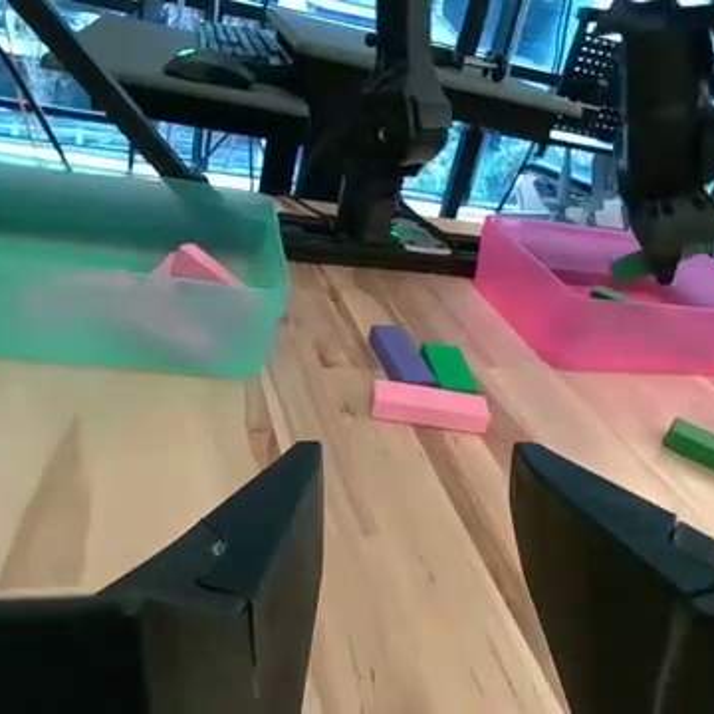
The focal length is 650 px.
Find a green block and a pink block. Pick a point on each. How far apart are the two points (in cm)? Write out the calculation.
Green block: pixel (705, 447), depth ≈ 43.8 cm
Pink block: pixel (419, 405), depth ≈ 40.2 cm
Difference across the image ≈ 20.0 cm
Depth difference = 43.8 - 40.2 = 3.6 cm
Straight-line distance = √(difference across the image² + depth difference²) = √(20.0² + 3.6²) = 20.3 cm
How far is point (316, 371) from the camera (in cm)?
43.4
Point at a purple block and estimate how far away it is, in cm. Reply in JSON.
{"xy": [391, 344], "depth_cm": 46.5}
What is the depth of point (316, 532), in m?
0.093
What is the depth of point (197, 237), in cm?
52.5
